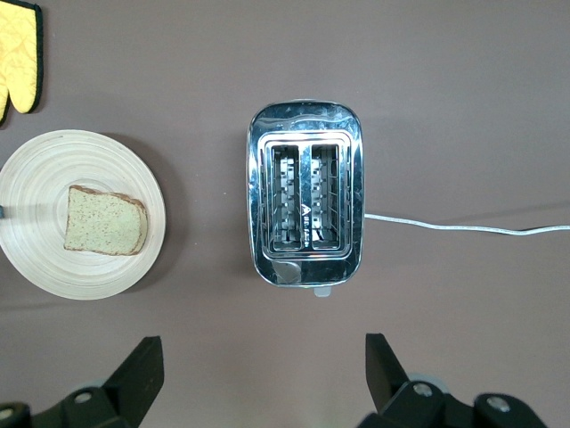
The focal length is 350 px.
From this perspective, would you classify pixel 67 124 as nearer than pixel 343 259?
No

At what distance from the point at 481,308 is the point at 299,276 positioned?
421mm

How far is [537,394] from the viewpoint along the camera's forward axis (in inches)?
26.95

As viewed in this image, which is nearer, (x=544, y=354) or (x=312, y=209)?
(x=312, y=209)

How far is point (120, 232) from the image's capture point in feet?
2.006

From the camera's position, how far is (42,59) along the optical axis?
606 mm

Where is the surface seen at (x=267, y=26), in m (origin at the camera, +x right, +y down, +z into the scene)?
(-0.034, -0.330, 0.598)

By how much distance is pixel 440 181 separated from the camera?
63.3 centimetres

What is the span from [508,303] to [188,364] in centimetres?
63.6

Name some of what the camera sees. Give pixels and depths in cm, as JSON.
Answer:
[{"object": "toaster", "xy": [305, 204], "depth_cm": 46.4}]

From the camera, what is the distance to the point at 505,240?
64.6cm

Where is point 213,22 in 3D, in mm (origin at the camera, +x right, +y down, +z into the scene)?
(-129, -336, 598)

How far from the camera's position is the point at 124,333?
2.207 feet

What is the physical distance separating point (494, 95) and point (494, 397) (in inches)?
25.97

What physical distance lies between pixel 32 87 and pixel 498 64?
82.5cm

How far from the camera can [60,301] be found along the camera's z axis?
666 mm

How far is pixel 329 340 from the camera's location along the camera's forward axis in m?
0.671

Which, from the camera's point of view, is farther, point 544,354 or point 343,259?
point 544,354
